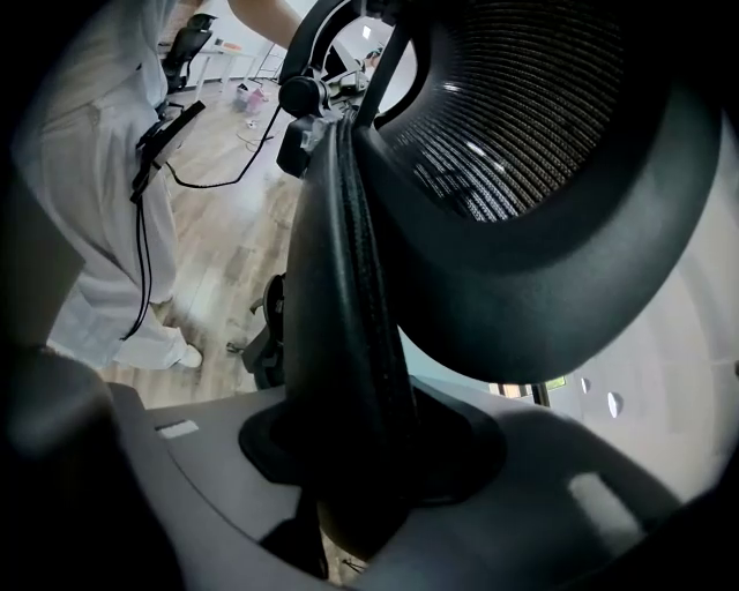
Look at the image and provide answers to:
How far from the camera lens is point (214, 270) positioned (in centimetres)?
80.7

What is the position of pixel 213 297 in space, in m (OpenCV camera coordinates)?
(-0.853, 0.021, 0.755)

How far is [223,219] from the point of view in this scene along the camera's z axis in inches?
37.23

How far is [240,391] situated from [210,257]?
2.550 ft

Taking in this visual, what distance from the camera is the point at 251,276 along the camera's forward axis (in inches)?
37.40

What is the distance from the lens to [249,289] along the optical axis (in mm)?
916

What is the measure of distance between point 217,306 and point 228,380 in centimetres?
38.9

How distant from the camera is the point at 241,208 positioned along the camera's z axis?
107.3 cm

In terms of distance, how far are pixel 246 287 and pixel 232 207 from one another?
27.21 inches

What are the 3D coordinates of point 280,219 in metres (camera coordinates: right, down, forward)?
(-0.740, -0.602, 1.272)

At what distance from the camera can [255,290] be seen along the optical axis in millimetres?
937

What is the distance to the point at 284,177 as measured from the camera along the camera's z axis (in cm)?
151.3

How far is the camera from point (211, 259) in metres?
0.817

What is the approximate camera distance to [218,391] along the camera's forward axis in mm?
597

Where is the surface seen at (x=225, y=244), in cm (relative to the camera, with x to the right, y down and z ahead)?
(-92.6, -31.6, 90.5)
